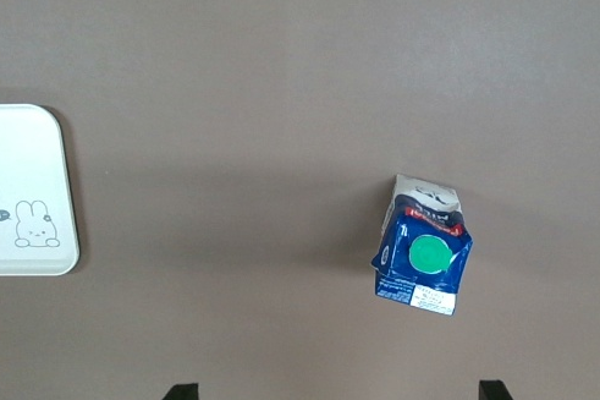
How wide does the hand have to open to take the green cap seen at (429, 252)?
a) 4 centimetres b) 1 centimetre c) 2 centimetres d) 6 centimetres
a
Where along the depth axis is the green cap seen at (429, 252), counting from the camera?
a) 71 centimetres b) 40 centimetres c) 22 centimetres d) 13 centimetres
b
